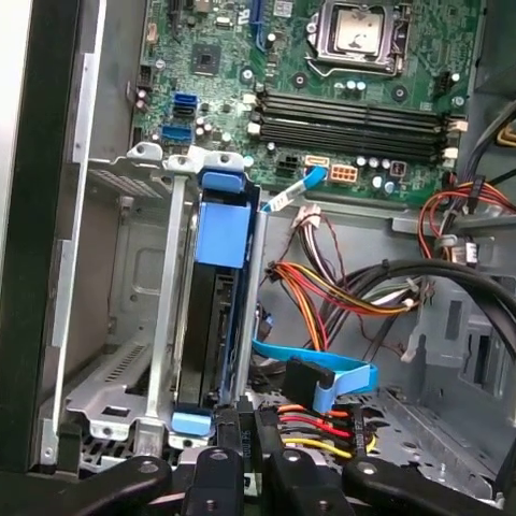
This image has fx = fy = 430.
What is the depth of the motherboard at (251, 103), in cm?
32.0
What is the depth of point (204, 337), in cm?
18.9
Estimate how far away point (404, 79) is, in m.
0.32
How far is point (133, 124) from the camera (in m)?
0.33
